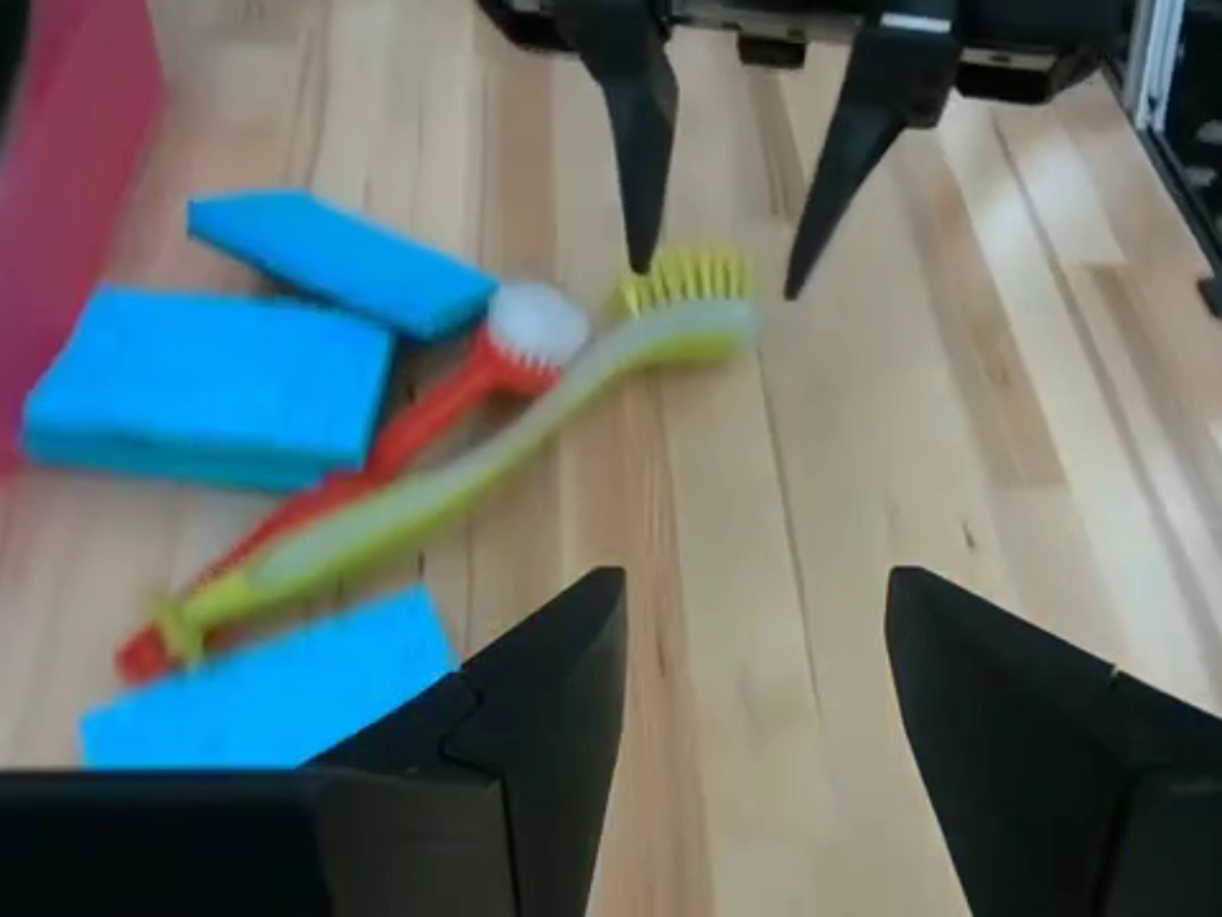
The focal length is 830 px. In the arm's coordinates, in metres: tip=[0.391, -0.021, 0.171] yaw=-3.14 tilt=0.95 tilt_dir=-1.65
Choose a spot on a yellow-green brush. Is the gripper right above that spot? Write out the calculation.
Yellow-green brush: at (479, 472)
Going straight down, the gripper lands at: (660, 849)
Gap right in the picture ≈ -0.070 m
Gap up in the picture ≈ 0.119 m
Picture right, in the arm's axes = (cos(yaw), sin(yaw)) = (cos(-3.14), sin(-3.14)) = (-1.000, -0.002)
Picture up, in the arm's axes = (-sin(yaw), cos(yaw)) = (0.002, -1.000)
Move = gap right × picture right + gap up × picture up = -0.070 × (-1.000, -0.002) + 0.119 × (0.002, -1.000) = (0.070, -0.119) m
Target = tip + move = (0.391, -0.021) + (0.070, -0.119) = (0.461, -0.140) m
Length of the move = √(0.070² + (-0.119)²) = 0.138 m
Lined up (within 0.02 m)? 0.138 ≥ 0.02, so no
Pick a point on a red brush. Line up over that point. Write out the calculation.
Red brush: at (347, 490)
Going straight down, the gripper lands at: (660, 849)
Gap right in the picture ≈ -0.114 m
Gap up in the picture ≈ 0.107 m
Picture right, in the arm's axes = (cos(yaw), sin(yaw)) = (cos(-3.14), sin(-3.14)) = (-1.000, -0.002)
Picture up, in the arm's axes = (-sin(yaw), cos(yaw)) = (0.002, -1.000)
Move = gap right × picture right + gap up × picture up = -0.114 × (-1.000, -0.002) + 0.107 × (0.002, -1.000) = (0.114, -0.107) m
Target = tip + move = (0.391, -0.021) + (0.114, -0.107) = (0.505, -0.128) m
Length of the move = √(0.114² + (-0.107)²) = 0.156 m
Lined up before moving (within 0.02 m)? 0.156 ≥ 0.02, so no
